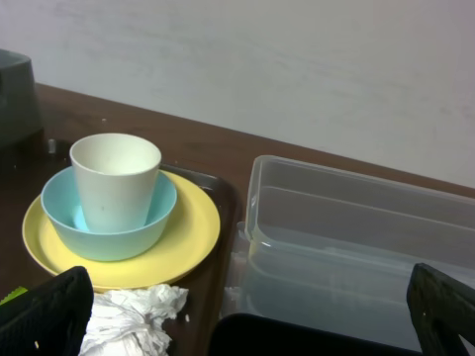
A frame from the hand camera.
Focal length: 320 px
Q: Which half of the photo would you search to find the part of the light blue bowl at (118, 246), left or right?
A: left
Q: Does hugging the right side of the frame give less or more clearance from the yellow plate at (159, 266) than hugging the left side?
A: more
Q: The yellow plate at (159, 266) should sit in the middle of the final image. Trimming is not allowed, only adding canvas: which side, left or right?
A: left
